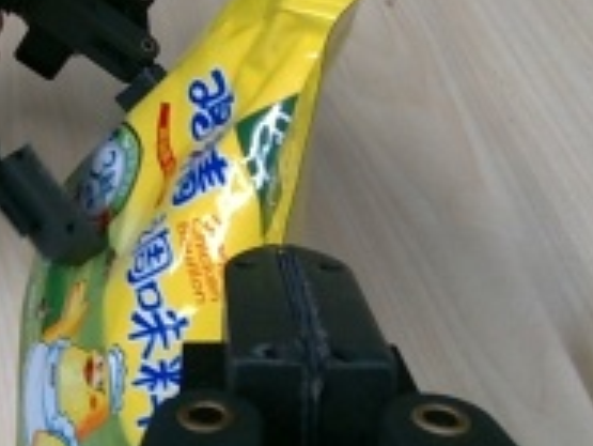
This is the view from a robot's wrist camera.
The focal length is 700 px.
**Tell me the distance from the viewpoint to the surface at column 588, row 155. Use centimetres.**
28.1

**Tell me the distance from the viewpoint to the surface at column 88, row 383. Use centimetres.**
17.4

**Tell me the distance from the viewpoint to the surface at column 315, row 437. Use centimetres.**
7.9

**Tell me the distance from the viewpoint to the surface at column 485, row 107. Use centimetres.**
29.9

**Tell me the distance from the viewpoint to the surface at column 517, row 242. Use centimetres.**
26.9

